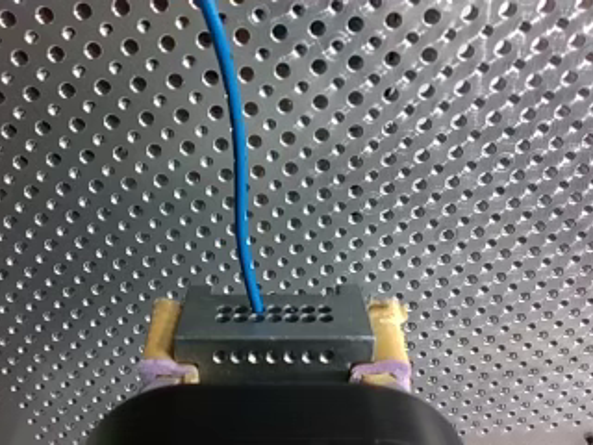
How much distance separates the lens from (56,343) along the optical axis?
406 mm

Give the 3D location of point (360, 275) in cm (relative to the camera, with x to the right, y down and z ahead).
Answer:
(4.4, 3.7, 39.0)

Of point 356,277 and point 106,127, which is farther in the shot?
point 356,277

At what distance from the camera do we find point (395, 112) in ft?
1.08

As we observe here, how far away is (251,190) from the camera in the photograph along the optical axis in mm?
347

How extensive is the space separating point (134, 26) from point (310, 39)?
0.305ft

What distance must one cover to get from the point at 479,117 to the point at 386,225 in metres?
0.09

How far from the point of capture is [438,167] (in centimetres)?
35.4

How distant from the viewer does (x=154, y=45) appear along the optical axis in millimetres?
299

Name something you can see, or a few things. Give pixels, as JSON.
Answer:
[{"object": "connector", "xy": [267, 334]}]

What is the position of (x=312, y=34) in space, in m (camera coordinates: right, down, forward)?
(0.008, -0.100, 0.302)

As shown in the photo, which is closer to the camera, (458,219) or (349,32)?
(349,32)

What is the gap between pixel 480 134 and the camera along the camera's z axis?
34.0 centimetres

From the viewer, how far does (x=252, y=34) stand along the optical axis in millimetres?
299

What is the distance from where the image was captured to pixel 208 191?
13.78 inches

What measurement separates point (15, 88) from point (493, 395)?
0.42 metres

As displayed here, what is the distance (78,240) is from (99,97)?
10.2cm
